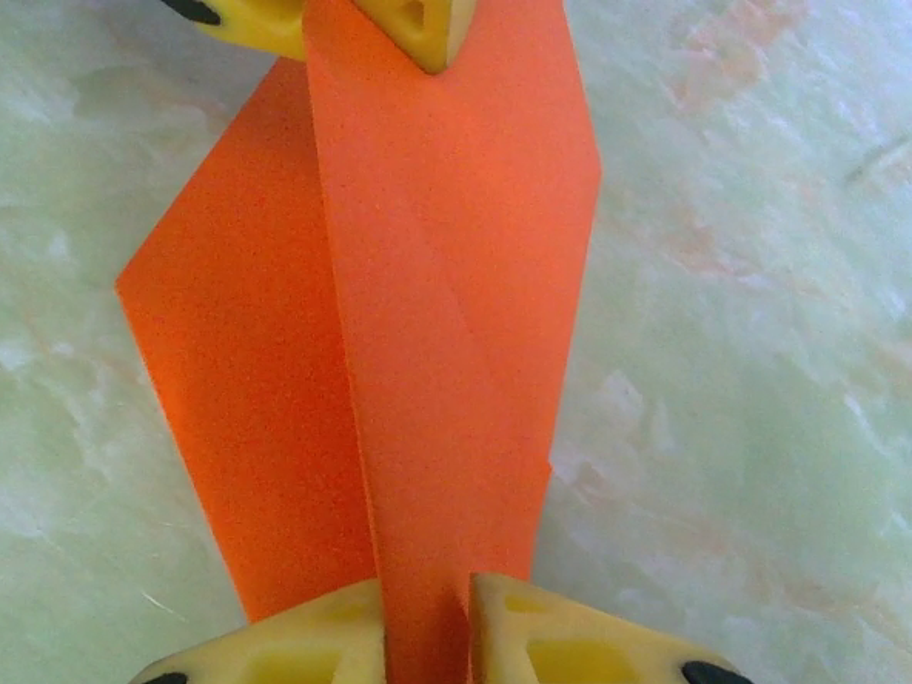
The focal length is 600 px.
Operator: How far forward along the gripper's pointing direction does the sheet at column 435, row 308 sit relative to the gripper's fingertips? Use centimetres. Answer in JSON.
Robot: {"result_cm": 2.7}
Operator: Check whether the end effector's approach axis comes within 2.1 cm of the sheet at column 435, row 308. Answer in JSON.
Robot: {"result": false}
